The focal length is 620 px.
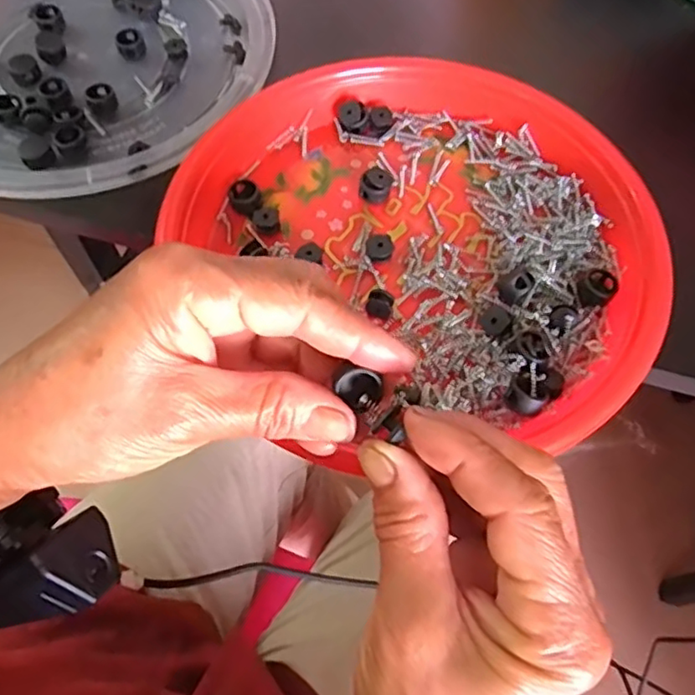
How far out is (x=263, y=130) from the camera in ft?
1.138

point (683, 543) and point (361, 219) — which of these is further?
point (683, 543)

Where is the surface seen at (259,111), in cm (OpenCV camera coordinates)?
(-4.9, -13.0, 34.1)

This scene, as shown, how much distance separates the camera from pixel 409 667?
17.4cm

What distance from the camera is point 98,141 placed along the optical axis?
355mm

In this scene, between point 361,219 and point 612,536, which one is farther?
point 612,536

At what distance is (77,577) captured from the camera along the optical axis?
0.224 m

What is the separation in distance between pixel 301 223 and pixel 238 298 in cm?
15.5

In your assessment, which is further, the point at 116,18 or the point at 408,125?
the point at 116,18

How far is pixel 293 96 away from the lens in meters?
0.348

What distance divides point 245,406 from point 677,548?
1.068 meters

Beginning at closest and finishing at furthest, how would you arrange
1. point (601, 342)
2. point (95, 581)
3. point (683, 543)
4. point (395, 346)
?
point (395, 346) < point (95, 581) < point (601, 342) < point (683, 543)

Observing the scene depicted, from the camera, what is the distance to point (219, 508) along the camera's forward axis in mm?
504

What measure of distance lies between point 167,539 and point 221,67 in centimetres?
34.6

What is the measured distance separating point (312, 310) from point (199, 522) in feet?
1.180

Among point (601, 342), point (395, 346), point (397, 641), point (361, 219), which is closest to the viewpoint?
point (397, 641)

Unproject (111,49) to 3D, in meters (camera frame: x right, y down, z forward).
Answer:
(-0.150, -0.189, 0.394)

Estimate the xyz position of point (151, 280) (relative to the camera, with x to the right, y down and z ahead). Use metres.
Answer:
(-0.056, -0.019, 0.178)

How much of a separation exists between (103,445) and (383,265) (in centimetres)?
18.0

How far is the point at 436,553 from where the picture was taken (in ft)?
0.612

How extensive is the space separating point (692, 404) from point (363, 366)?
1.107 m

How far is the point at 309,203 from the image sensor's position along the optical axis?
1.104ft

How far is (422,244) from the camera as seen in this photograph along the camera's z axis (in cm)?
32.1
